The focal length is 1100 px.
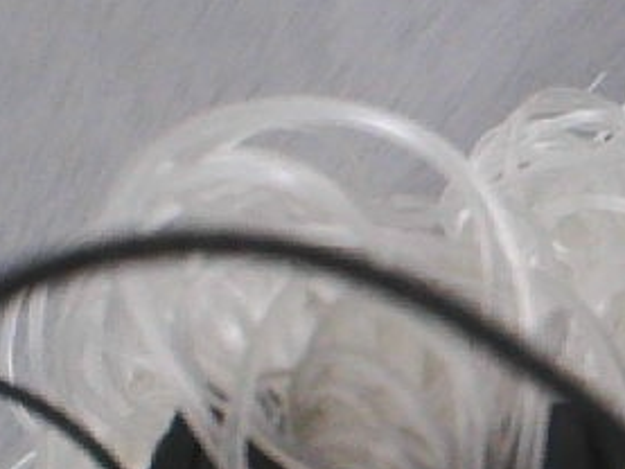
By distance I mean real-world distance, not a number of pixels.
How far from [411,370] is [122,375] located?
0.054m

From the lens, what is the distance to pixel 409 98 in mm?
373

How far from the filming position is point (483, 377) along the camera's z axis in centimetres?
11.3

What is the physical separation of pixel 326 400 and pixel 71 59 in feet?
1.073

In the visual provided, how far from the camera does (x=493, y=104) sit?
0.364 metres

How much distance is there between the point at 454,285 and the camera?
0.148 metres

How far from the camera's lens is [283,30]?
1.310ft

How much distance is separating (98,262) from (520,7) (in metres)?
0.260

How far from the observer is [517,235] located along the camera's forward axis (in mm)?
149

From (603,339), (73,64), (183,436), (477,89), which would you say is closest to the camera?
(183,436)

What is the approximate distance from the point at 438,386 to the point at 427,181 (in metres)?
0.248

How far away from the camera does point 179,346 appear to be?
0.398 feet

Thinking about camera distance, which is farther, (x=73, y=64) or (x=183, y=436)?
(x=73, y=64)

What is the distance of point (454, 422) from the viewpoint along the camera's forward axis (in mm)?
108

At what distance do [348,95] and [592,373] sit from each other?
0.250 meters

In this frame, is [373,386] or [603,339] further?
[603,339]

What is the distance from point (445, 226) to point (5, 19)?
0.311 m

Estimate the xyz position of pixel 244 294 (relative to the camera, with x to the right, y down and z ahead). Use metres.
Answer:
(-0.008, 0.007, 0.130)

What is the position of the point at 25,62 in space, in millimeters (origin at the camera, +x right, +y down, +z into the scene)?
(-105, -64, 419)

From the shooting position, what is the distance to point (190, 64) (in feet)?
1.317

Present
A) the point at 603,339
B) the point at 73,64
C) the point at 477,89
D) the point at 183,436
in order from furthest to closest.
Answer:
the point at 73,64 → the point at 477,89 → the point at 603,339 → the point at 183,436

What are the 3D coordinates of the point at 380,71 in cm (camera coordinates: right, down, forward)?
(2.3, -5.7, 38.1)

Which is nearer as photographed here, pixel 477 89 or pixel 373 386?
pixel 373 386
